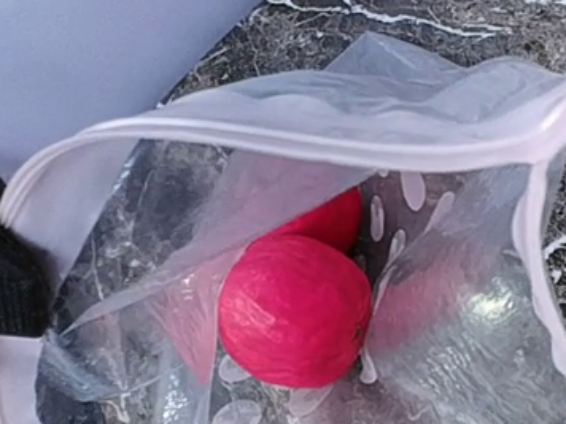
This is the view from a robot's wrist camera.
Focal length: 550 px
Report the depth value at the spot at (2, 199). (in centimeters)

8.4 centimeters

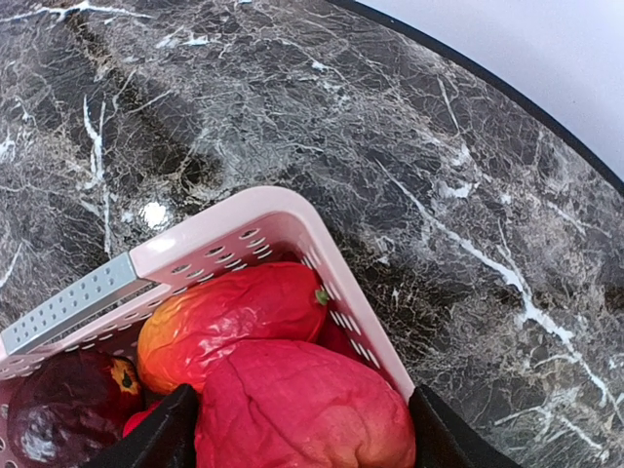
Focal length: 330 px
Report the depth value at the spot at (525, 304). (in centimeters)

18.9 centimeters

